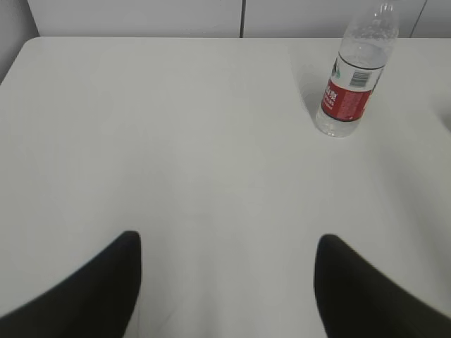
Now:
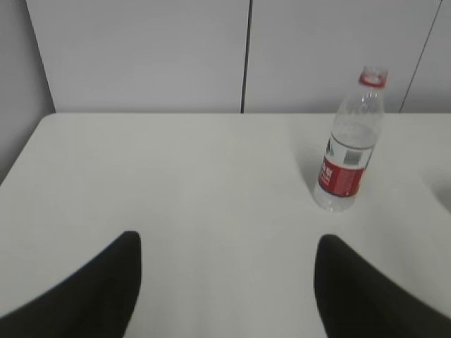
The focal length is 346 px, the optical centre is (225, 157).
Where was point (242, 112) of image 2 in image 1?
[241, 37]
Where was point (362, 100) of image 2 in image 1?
[375, 15]
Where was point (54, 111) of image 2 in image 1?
[38, 35]
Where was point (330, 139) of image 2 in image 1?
[337, 60]
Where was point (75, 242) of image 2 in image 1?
[71, 168]
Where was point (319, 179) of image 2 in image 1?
[322, 103]
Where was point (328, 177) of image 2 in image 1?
[332, 100]
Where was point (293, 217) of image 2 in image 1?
[294, 144]
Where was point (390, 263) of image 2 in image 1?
[390, 187]
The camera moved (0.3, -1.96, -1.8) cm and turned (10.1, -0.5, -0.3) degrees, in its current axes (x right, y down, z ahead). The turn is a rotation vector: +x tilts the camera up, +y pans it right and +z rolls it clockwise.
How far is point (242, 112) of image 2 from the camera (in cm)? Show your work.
In image 1: (241, 37)
Lens distortion: small
Corrected for the turn = (241, 37) rotated by (-10.1, 0.5, 0.3) degrees = (244, 102)
Disparity in y = 102 - 112 = -10 px
Pixels from centre = 102 - 157 = -55 px
Depth = (focal length * move down - pixels from centre * move ahead) / disparity = (346 * (-1.96) - (-55) * (-1.8)) / (-10) = (-678.16 - 99) / (-10) = -777.16 / (-10) = 77.7 cm
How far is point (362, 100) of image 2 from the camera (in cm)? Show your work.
In image 1: (375, 15)
Lens distortion: small
Corrected for the turn = (375, 15) rotated by (-10.1, 0.5, 0.3) degrees = (371, 82)
Disparity in y = 82 - 100 = -18 px
Pixels from centre = 82 - 157 = -75 px
Depth = (focal length * move down - pixels from centre * move ahead) / disparity = (346 * (-1.96) - (-75) * (-1.8)) / (-18) = (-678.16 - 135) / (-18) = -813.16 / (-18) = 45.2 cm
